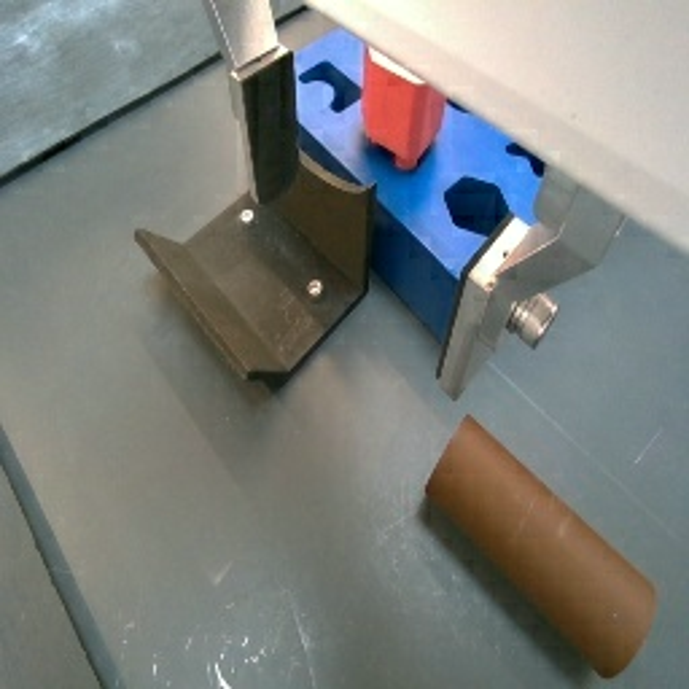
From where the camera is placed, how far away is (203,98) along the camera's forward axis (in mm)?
406

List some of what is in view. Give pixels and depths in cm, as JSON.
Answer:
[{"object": "dark fixture", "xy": [270, 283], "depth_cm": 29.7}, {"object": "dark floor", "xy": [372, 518], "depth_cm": 23.5}, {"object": "blue board", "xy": [445, 230], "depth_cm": 26.1}, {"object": "red angular block", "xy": [407, 114], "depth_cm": 25.6}]

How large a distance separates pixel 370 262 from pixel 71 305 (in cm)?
21.6

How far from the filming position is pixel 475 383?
27.2cm

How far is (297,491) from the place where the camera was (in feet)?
0.79

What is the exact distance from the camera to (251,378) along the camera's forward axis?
9.30 inches

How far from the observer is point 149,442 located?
253 millimetres

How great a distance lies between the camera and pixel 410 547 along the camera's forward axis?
0.23m

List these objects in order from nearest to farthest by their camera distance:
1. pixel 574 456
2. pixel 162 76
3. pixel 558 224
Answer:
pixel 558 224, pixel 574 456, pixel 162 76

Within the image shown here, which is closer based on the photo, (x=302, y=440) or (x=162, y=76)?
(x=302, y=440)

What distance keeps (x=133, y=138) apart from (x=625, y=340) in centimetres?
41.9

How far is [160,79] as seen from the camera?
40.3 cm

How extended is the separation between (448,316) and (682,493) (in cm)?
15.4

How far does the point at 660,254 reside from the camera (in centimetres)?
32.3

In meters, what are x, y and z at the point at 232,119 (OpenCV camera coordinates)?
(-0.097, -0.158, 0.391)

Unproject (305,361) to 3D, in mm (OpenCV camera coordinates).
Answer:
(-21, 9, 278)

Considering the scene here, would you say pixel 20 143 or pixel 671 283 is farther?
pixel 20 143

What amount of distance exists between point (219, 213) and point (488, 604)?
0.910ft
